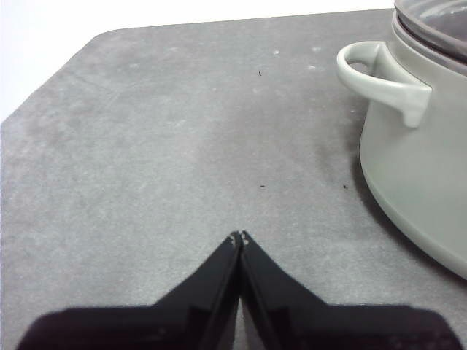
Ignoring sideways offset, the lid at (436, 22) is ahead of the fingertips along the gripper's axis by 169 mm.
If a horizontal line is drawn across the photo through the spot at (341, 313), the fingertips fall above it.
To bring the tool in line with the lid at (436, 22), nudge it right.
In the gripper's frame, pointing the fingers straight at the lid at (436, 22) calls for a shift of 154 mm right and 93 mm up.
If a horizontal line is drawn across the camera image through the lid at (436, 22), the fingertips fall below it.
